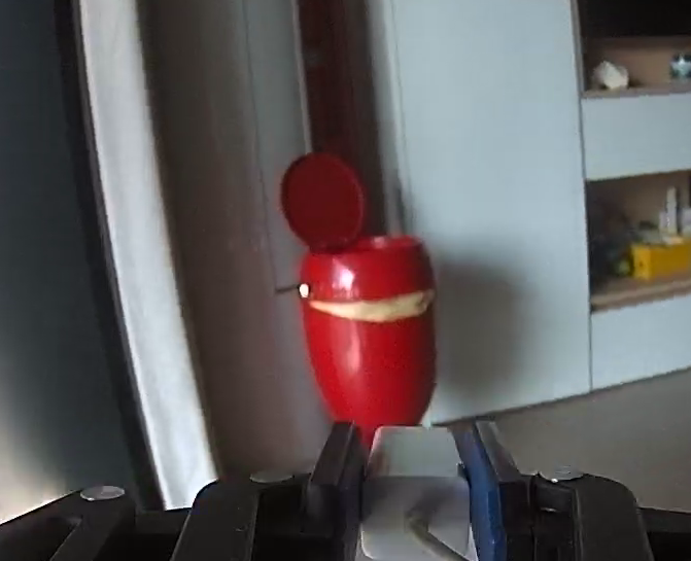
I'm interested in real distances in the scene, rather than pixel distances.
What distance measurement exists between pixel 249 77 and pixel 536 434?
1.061 metres

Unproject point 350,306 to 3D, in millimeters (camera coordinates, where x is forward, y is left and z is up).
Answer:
(1345, -9, -45)

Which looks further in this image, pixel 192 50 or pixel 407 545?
pixel 192 50

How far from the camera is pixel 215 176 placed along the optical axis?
1.491 m

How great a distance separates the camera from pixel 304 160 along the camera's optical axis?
59.58 inches

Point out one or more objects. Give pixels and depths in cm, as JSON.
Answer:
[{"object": "small white adapter-like block", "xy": [412, 503], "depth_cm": 12.6}]

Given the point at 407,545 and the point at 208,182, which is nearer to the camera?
the point at 407,545

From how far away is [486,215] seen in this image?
1.806 m

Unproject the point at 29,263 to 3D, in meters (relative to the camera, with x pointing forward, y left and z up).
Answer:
(1.225, 0.534, 0.026)

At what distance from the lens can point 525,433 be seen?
180.9cm

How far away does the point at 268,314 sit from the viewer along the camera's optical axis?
1565 mm

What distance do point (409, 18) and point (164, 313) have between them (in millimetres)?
878

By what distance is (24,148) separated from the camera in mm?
1181

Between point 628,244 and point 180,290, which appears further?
point 628,244

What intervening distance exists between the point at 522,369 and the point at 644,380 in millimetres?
368

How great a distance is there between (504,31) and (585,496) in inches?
68.56

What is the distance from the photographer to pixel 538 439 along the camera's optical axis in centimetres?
177.4

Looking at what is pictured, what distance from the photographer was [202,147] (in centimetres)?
147.2
